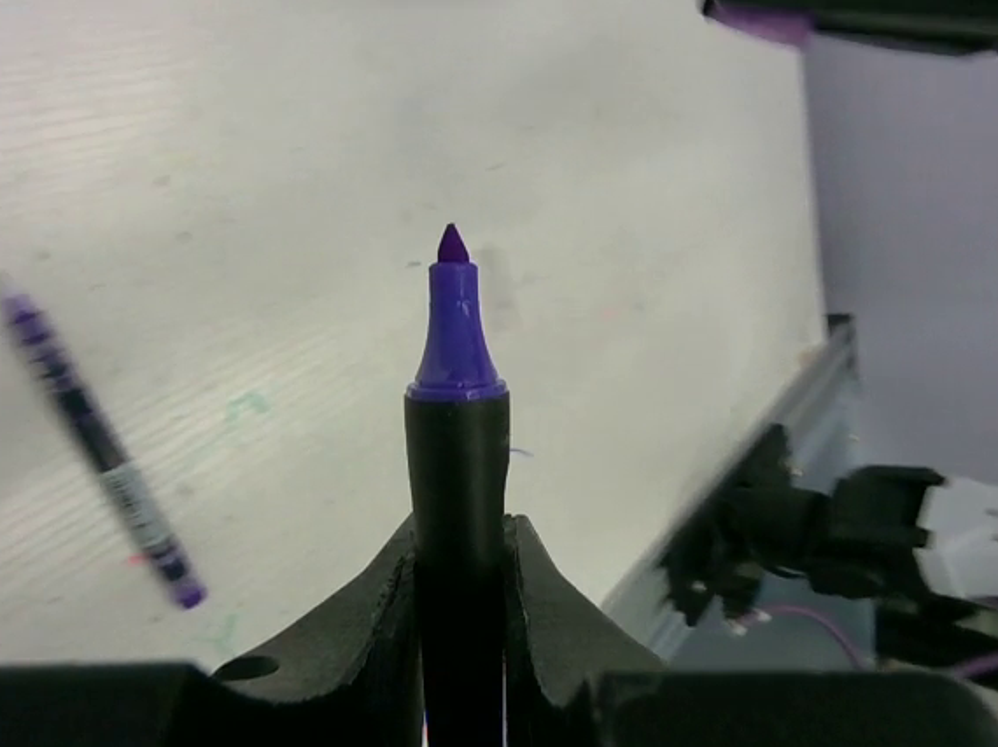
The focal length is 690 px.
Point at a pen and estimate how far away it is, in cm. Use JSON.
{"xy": [37, 340], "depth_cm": 20.1}
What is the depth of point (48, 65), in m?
0.200
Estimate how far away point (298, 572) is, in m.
0.277
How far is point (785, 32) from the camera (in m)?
0.183
